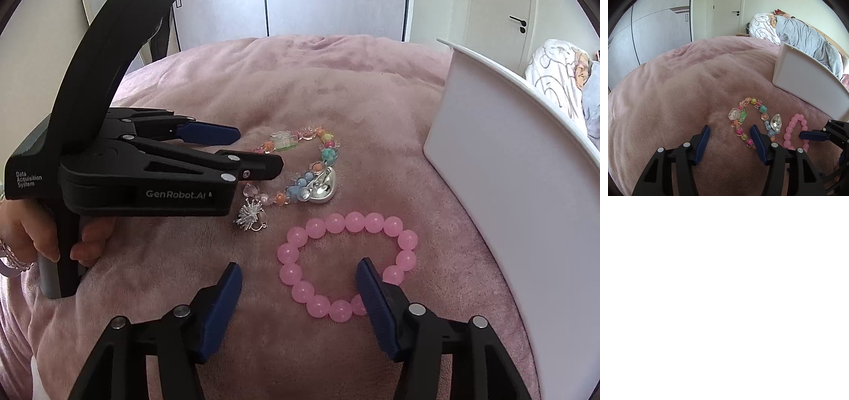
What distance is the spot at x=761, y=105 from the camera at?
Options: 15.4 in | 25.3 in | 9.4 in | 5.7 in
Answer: 5.7 in
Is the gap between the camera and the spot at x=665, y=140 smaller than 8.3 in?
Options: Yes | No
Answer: Yes
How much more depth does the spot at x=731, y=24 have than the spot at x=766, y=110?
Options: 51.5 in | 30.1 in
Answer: 51.5 in
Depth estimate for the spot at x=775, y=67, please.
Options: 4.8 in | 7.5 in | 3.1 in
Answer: 7.5 in
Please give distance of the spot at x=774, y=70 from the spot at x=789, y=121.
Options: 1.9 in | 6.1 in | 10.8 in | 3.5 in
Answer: 6.1 in
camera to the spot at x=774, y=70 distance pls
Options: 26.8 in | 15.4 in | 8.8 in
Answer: 8.8 in
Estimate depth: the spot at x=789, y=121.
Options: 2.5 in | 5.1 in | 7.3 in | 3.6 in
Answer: 5.1 in
